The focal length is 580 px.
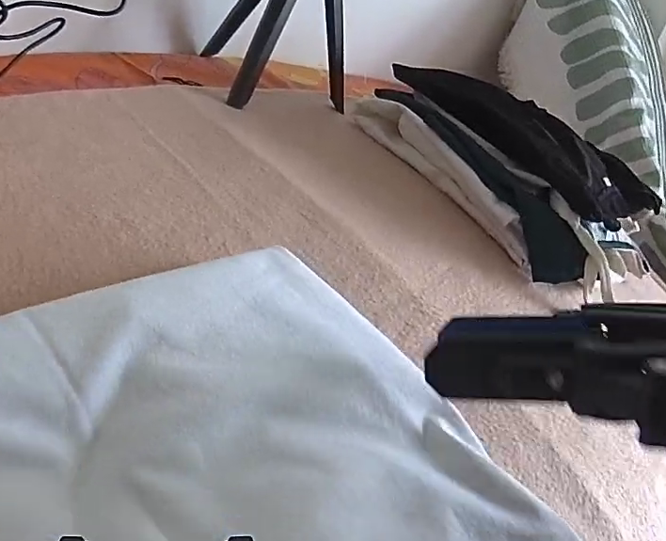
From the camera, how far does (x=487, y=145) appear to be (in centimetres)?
45.2

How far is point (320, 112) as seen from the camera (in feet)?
1.628

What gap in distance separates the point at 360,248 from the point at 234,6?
32.5cm

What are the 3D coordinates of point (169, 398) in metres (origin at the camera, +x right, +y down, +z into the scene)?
(-0.048, 0.038, 0.163)

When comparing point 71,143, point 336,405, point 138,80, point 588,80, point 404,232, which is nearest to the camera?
point 336,405

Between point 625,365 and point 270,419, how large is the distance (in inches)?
4.16

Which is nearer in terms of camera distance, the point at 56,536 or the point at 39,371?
the point at 56,536

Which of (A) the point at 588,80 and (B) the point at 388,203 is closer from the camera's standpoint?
(B) the point at 388,203

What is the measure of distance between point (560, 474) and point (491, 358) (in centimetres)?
13.4

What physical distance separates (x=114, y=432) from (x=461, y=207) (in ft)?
1.170

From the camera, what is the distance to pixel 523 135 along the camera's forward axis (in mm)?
438

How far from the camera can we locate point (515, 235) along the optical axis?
0.413m

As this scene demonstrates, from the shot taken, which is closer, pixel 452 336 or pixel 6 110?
pixel 452 336

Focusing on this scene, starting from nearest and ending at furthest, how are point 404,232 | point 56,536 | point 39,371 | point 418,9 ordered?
1. point 56,536
2. point 39,371
3. point 404,232
4. point 418,9

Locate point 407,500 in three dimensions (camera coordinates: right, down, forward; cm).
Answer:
(2.6, 6.8, 16.8)

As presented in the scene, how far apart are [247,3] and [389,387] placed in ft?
1.321

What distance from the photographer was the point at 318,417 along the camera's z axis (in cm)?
18.1

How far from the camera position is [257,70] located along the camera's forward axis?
42.8 centimetres

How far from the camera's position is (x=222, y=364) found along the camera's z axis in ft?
0.596

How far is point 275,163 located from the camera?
0.369 metres

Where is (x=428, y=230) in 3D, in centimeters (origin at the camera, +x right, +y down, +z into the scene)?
(6.5, -2.9, 38.8)

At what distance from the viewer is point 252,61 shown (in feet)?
1.397

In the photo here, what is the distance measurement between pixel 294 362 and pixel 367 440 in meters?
0.036
